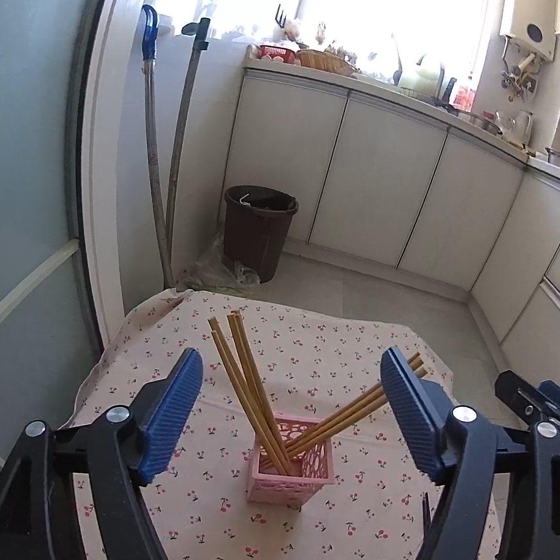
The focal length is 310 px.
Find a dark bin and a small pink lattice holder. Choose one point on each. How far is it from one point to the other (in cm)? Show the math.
Dark bin: pixel (261, 213), depth: about 95.0 cm
Small pink lattice holder: pixel (314, 469), depth: about 28.5 cm
Offset across the image: about 41.9 cm
Depth offset = 95.0 - 28.5 = 66.5 cm
Total distance = sqrt(offset across the image^2 + depth offset^2) = sqrt(41.9^2 + 66.5^2) = 78.6 cm
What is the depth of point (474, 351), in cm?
105.7
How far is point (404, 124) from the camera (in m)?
0.99
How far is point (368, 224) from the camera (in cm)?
121.7
